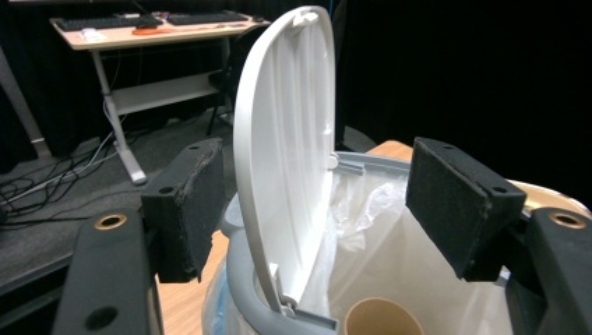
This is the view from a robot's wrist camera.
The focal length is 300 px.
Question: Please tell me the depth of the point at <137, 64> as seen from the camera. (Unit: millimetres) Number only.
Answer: 1812

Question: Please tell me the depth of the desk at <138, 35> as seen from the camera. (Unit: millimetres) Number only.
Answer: 1267

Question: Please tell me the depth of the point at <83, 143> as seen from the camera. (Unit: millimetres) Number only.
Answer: 1914

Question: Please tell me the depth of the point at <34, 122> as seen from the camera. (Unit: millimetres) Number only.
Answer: 1709

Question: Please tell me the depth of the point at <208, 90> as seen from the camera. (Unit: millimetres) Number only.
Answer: 1937

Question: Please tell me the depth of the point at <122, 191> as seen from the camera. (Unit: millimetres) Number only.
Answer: 1601

